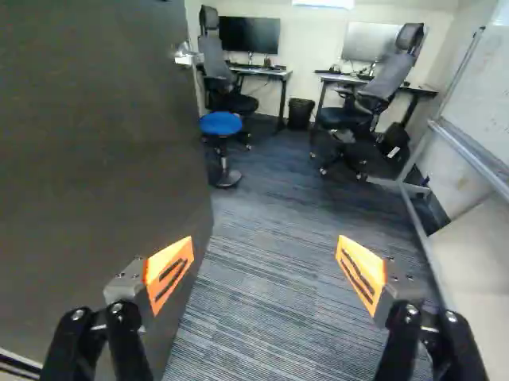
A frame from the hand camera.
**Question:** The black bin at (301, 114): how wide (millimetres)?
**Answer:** Looks like 315 millimetres.

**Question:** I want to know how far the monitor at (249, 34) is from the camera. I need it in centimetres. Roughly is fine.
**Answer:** Somewhere near 239 centimetres.

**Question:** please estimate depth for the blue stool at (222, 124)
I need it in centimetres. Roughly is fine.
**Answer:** Its depth is about 139 centimetres.

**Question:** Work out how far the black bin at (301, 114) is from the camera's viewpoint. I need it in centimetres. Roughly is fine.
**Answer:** Its depth is about 276 centimetres.

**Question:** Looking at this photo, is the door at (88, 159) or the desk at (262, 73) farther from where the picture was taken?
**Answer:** My answer is the desk.

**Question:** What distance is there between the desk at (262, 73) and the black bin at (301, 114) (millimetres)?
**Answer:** I get 809 millimetres.

